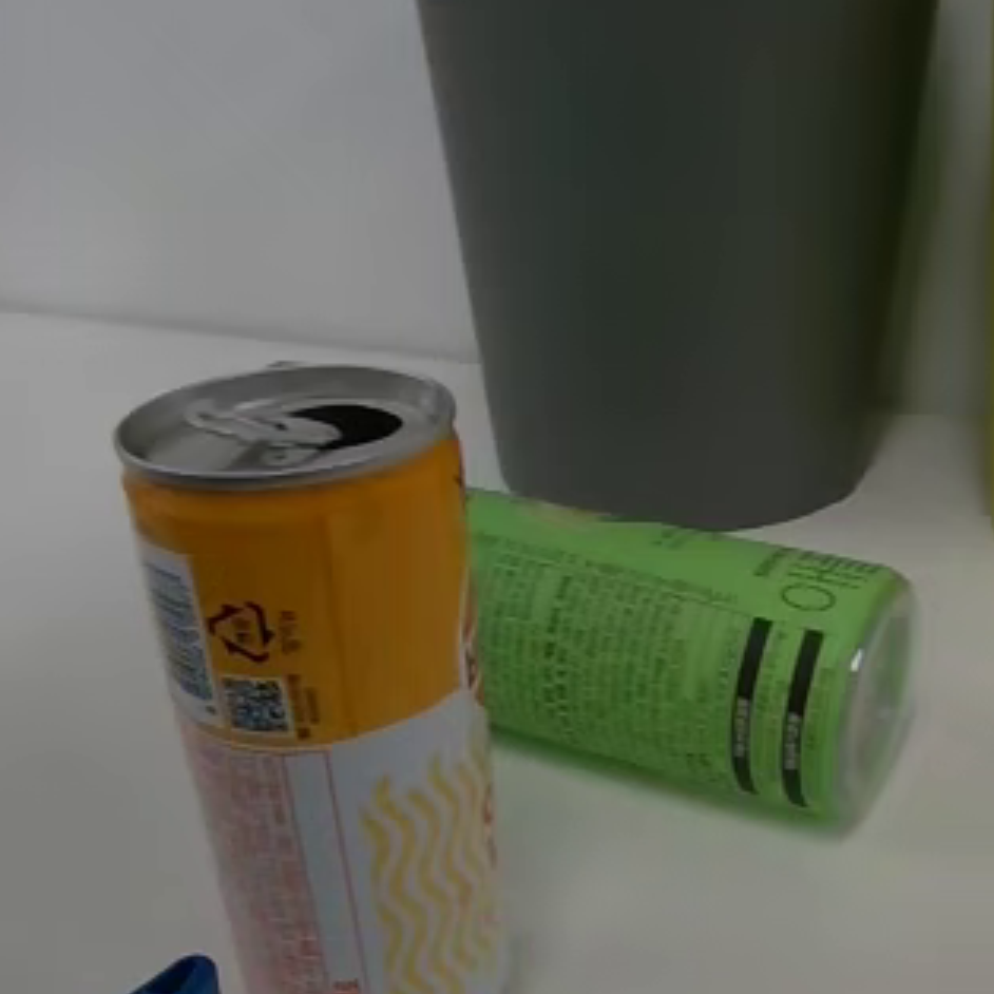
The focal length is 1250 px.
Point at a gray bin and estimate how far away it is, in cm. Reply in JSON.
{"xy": [679, 144], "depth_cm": 39.4}
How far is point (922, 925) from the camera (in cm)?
28.5
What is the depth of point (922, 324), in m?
0.572
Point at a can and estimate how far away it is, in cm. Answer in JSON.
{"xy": [308, 577], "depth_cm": 18.2}
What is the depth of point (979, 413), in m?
0.583
